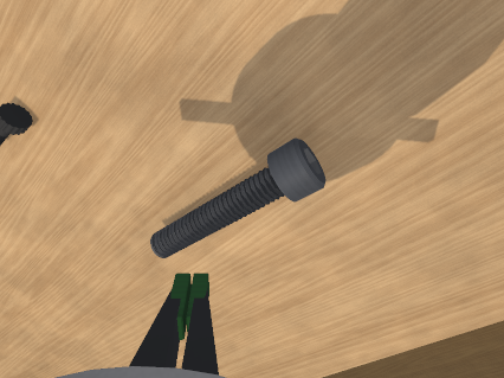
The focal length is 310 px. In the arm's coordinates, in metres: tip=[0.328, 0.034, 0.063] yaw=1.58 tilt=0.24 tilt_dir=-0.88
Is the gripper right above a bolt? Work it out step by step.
Bolt: at (246, 197)
Where the gripper would land: (233, 169)
Error right in the picture ≈ 0.011 m
Error up in the picture ≈ -0.005 m
Picture right, in the arm's axes = (cos(yaw), sin(yaw)) = (cos(1.58), sin(1.58)) = (-0.009, 1.000)
Picture up, in the arm's axes = (-sin(yaw), cos(yaw)) = (-1.000, -0.009)
Move = error right · picture right + error up · picture up = 0.011 · (-0.009, 1.000) + (-0.005) · (-1.000, -0.009) = (0.005, 0.011) m
New position = tip + move = (0.328, 0.034) + (0.005, 0.011) = (0.333, 0.045) m
Distance to move = √(0.005² + 0.011²) = 0.012 m
Lined up (within 0.02 m)? 0.012 < 0.02, so yes
